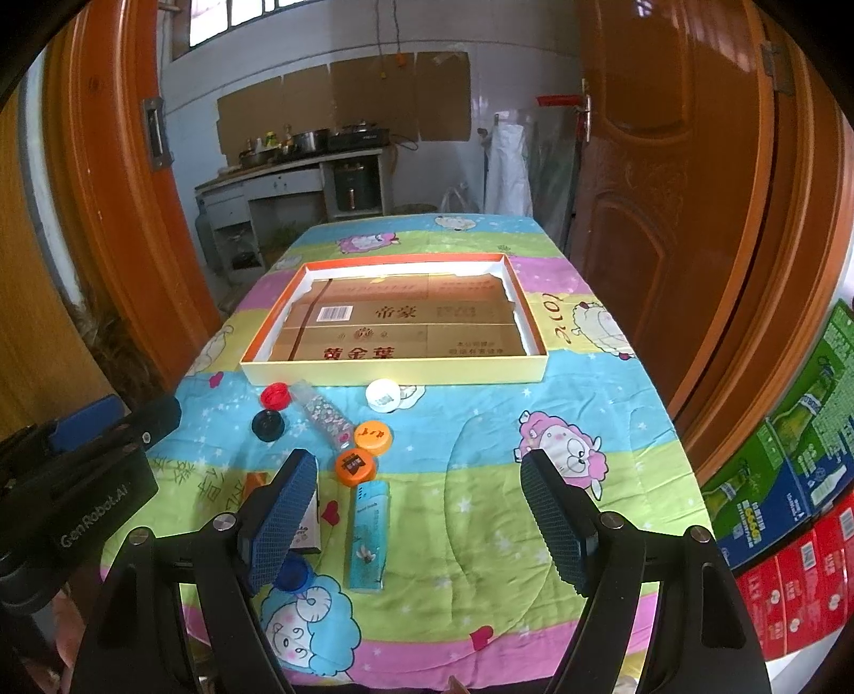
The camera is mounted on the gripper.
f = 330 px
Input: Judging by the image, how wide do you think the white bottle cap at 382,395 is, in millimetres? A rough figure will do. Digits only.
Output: 31
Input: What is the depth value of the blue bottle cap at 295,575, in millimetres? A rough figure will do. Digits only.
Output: 173
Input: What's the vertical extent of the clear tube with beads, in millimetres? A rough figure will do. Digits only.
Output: 17
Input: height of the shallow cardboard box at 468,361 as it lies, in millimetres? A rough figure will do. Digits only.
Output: 33
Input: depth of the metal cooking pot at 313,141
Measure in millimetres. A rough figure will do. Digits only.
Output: 1465
